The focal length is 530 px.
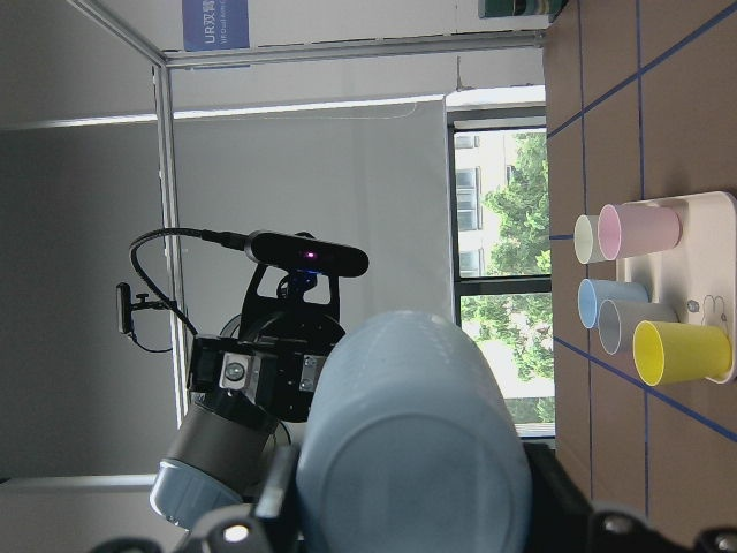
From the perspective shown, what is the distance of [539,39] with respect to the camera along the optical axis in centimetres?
125.5

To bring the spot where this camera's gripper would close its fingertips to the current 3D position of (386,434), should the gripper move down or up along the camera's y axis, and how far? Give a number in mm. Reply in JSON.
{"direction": "up", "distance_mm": 22}

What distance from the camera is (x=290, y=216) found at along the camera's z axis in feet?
7.33

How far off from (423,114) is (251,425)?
1909 millimetres

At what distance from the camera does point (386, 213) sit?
2207 mm

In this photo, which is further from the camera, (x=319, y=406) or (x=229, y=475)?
(x=229, y=475)

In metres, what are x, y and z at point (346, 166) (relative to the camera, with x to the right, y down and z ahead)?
(-0.121, -0.441, 2.199)

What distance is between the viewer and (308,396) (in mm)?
298

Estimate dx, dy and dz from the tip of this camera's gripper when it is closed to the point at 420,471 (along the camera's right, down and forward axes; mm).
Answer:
(0, -13, -34)

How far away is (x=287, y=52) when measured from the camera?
136.0 centimetres

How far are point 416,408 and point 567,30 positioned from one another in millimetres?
1174

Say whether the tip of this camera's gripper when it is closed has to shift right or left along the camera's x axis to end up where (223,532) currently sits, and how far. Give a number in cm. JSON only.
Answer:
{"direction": "left", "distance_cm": 4.1}

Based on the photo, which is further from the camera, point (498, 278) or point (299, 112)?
point (498, 278)

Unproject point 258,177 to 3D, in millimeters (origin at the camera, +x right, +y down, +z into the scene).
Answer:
(-488, -398, 2226)

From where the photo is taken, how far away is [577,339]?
3.719 ft

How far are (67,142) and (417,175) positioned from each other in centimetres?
151.9

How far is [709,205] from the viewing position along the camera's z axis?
62.8cm

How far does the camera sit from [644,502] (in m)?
0.85

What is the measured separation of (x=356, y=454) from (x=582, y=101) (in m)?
1.06

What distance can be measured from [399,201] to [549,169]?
98.3 cm

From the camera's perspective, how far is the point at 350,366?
15.0 cm

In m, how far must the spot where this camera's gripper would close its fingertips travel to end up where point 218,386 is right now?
0.14

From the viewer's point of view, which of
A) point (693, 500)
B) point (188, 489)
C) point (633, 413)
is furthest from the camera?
point (633, 413)

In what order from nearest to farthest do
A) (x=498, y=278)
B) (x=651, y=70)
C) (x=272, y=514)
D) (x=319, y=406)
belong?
(x=272, y=514)
(x=319, y=406)
(x=651, y=70)
(x=498, y=278)

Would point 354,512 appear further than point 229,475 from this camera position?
No

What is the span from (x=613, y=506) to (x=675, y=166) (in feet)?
2.10

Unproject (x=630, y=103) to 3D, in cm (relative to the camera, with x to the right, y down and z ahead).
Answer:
(39.8, -26.6, 82.9)
